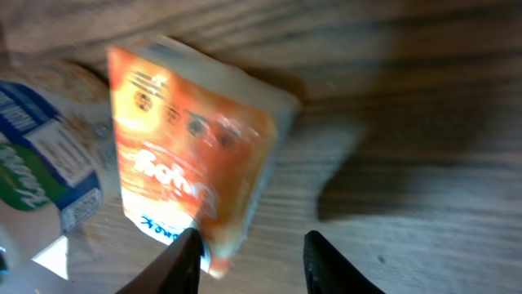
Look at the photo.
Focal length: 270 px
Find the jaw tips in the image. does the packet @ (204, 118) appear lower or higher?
higher
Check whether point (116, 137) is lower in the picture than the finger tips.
no
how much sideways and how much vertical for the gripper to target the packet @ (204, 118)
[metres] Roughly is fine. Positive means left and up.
[0.02, 0.05]
